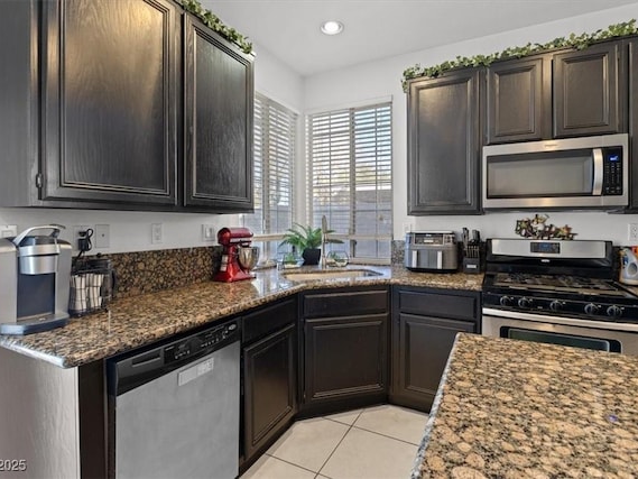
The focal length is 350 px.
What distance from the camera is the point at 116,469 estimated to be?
3.84ft

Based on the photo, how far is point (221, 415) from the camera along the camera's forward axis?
1.57m

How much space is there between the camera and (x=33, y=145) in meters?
1.22

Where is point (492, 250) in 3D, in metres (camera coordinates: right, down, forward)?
(1.31, 0.08, 2.61)

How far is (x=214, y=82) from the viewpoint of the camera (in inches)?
77.2

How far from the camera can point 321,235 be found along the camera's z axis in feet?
10.4

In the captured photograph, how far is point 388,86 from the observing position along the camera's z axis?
3.12 m

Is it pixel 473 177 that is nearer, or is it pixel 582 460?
pixel 582 460

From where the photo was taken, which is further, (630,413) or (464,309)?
(464,309)

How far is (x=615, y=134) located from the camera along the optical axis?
207 centimetres

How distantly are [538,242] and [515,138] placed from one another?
76 cm

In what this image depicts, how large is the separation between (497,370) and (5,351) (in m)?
1.67

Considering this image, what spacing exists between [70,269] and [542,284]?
249 centimetres

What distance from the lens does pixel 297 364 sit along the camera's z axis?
7.30ft

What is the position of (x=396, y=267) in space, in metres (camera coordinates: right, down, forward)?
(0.67, 0.24, 3.00)

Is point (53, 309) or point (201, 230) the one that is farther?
point (201, 230)

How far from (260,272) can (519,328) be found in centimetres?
182

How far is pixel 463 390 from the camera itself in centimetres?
76

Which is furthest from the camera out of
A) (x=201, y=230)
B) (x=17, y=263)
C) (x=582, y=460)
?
(x=201, y=230)

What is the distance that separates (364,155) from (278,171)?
822mm

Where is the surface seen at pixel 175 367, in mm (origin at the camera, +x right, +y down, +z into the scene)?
(-559, 499, 1364)

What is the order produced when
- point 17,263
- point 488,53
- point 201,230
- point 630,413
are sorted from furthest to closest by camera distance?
point 488,53 > point 201,230 > point 17,263 > point 630,413

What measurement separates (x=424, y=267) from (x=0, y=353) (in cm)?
238
